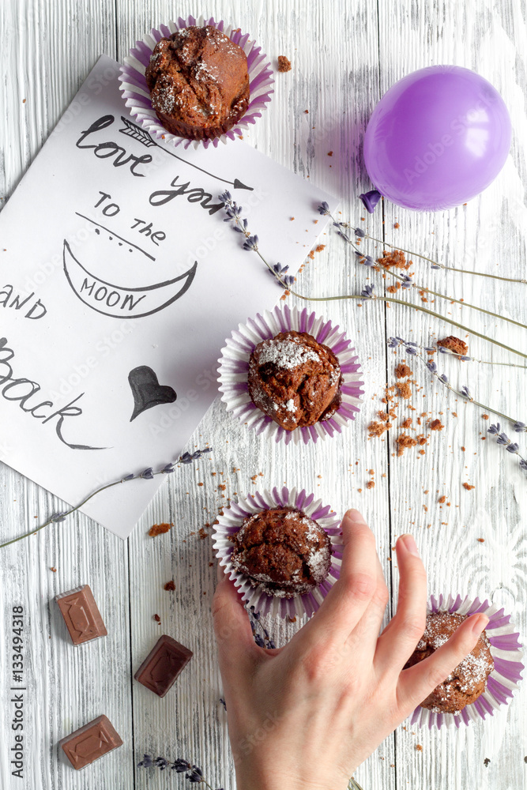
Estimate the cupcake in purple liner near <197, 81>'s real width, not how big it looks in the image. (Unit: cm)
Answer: 7.1 cm
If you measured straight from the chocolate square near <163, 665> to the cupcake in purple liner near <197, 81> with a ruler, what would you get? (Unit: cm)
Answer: 28.7 cm
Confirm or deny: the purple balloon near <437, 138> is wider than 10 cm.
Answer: no
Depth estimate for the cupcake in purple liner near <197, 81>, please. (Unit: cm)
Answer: 34.4 cm
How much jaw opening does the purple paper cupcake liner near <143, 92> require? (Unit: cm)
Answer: 7.6 cm
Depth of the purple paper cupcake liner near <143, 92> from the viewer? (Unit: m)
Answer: 0.375 m
